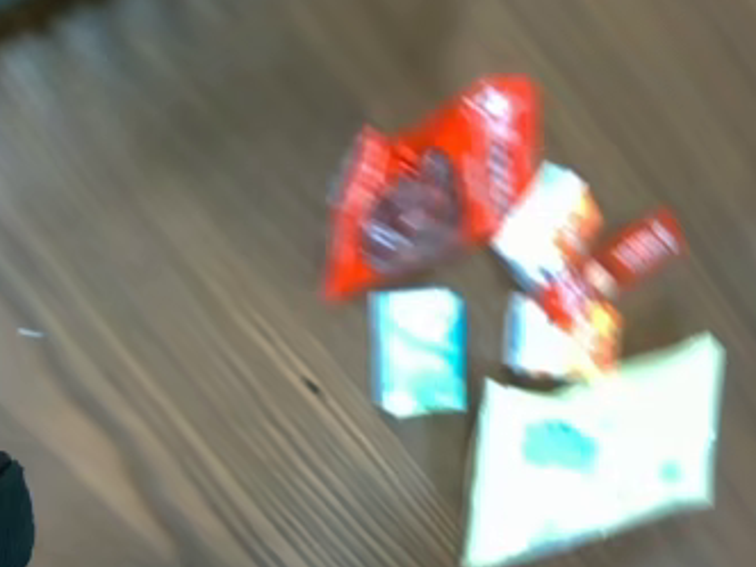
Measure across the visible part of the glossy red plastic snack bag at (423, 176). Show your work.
Physical span: about 7.7 cm
Opposite edges: (406, 133), (454, 249)
Apparent span = sqrt((454 - 406)^2 + (249 - 133)^2) = 126 px
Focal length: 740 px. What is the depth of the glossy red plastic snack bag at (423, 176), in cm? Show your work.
Depth = focal length * physical span / apparent span = 740 * 7.7 / 126 = 45.2 cm
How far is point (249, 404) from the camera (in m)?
0.453
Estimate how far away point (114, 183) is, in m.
0.425
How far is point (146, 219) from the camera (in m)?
0.432
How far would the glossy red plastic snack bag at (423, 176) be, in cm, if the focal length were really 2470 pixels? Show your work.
Depth = focal length * physical span / apparent span = 2470 * 7.7 / 126 = 150.9 cm
